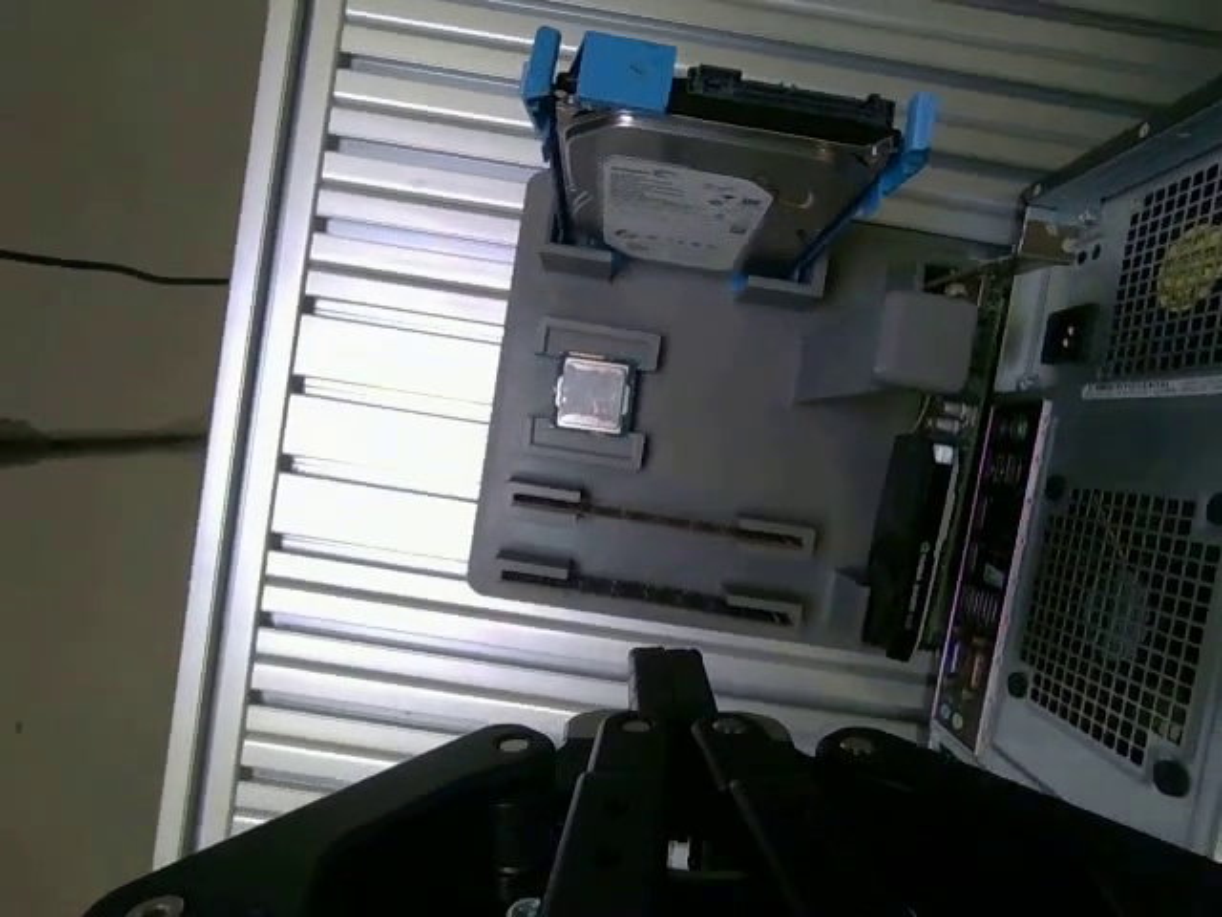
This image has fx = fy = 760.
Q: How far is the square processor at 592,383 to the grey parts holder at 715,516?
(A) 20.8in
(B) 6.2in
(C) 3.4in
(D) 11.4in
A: C
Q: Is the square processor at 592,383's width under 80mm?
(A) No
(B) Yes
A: B
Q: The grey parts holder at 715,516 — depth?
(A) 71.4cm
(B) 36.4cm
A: B
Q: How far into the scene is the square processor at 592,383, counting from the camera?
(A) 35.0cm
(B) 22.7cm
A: A
